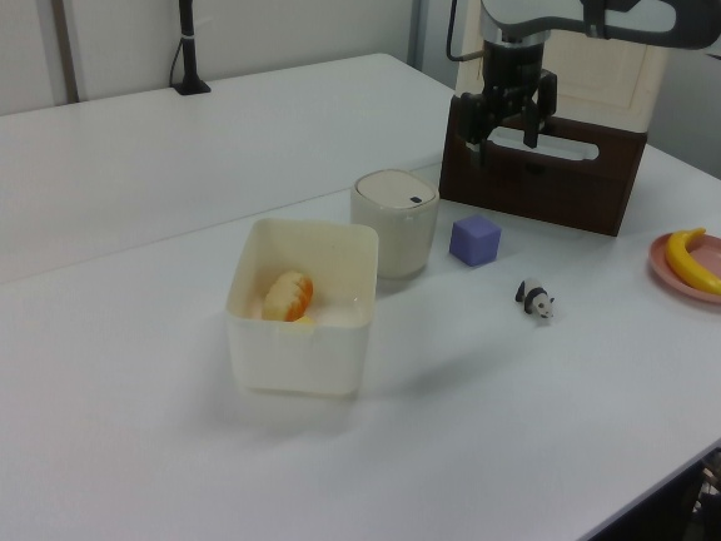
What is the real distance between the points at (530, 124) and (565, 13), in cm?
32.1
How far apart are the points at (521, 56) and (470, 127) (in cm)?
10.6
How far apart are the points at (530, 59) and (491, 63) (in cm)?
4.8
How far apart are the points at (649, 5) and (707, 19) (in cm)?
5.2
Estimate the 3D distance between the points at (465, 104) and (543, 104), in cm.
13.9
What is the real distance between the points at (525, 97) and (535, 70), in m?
0.046
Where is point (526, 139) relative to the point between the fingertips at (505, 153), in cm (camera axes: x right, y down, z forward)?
3.2, -2.1, 1.9
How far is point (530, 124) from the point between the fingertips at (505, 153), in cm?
5.2
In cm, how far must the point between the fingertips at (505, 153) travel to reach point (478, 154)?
5.4
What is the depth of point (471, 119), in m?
0.956
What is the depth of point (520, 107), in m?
0.993
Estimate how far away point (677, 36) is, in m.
0.666
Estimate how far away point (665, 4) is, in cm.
65.9
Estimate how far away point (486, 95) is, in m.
0.960
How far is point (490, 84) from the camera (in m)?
0.955
